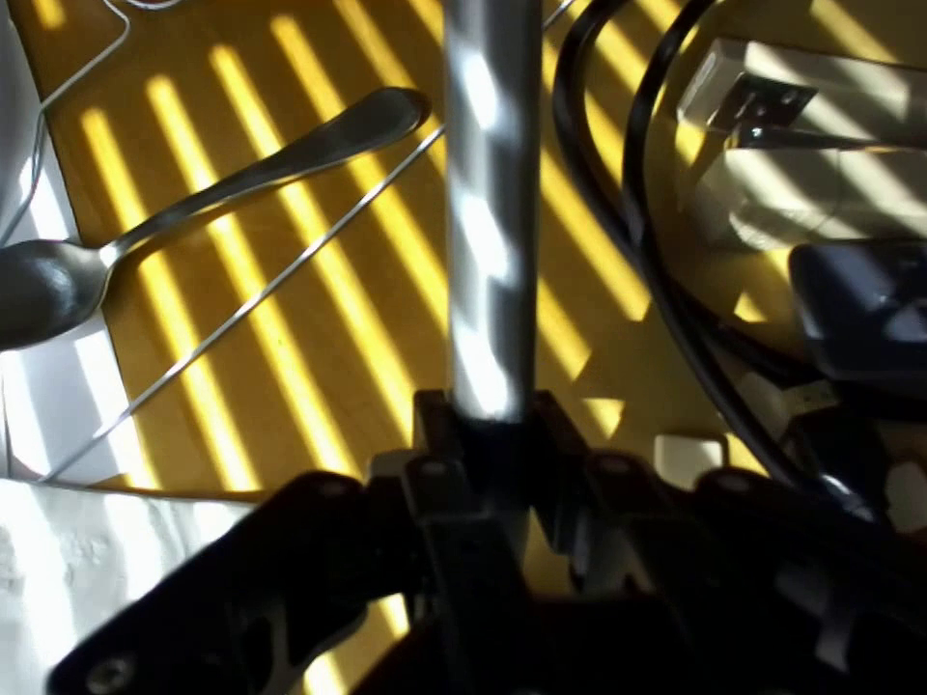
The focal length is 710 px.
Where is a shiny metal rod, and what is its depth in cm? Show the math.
Pixel: (482, 213)
Endpoints: (447, 211), (538, 211)
Span in pixels = 538 - 447 = 91 px
Real span ≈ 1.7 cm
Depth = focal length × real span / span in pixels = 710 × 1.7 / 91 = 13.3 cm
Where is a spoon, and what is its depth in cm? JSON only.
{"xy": [10, 300], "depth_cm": 23.6}
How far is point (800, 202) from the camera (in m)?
0.22
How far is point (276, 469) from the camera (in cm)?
22.2
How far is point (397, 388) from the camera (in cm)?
23.0
